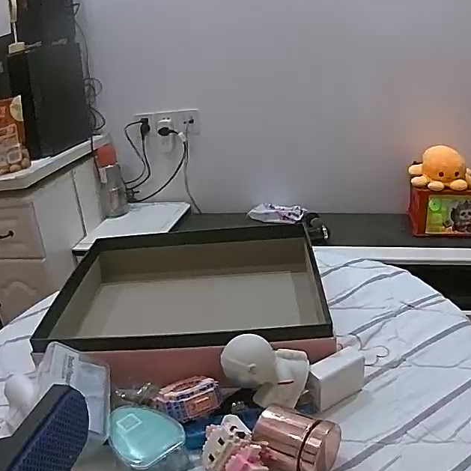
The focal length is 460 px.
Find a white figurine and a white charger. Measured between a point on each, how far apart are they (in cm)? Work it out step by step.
White figurine: at (260, 366), depth ≈ 34.8 cm
White charger: at (337, 379), depth ≈ 37.1 cm
Gap in the image plane ≈ 6.4 cm
Depth gap = 37.1 - 34.8 = 2.3 cm
Straight-line distance = √(gap in the image plane² + depth gap²) = √(6.4² + 2.3²) = 6.8 cm
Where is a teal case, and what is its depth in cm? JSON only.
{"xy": [146, 437], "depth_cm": 31.6}
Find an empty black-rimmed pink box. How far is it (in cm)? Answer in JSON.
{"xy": [204, 287], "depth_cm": 56.7}
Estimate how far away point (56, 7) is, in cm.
124.3
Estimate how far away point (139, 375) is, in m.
0.401
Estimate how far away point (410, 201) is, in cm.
150.9
